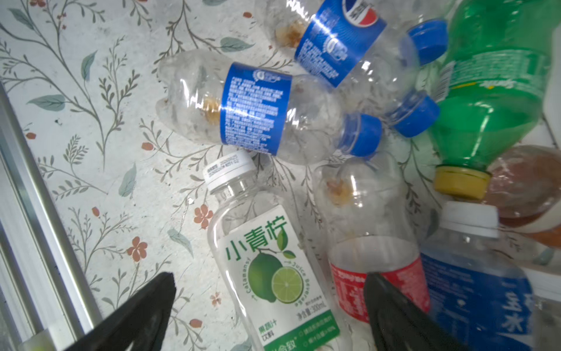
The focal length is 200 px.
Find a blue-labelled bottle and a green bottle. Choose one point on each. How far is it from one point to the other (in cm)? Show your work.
Blue-labelled bottle: pixel (230, 103), depth ≈ 12.4 cm
Green bottle: pixel (489, 91), depth ≈ 13.1 cm
Offset across the image ≈ 17.2 cm
Depth offset = 13.1 - 12.4 = 0.7 cm
Distance = √(offset across the image² + depth offset²) = √(17.2² + 0.7²) = 17.2 cm
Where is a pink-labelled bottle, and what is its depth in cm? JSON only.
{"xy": [359, 189], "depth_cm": 12.7}
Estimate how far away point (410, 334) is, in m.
0.065
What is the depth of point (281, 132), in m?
0.129
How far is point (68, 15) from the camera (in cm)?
18.3
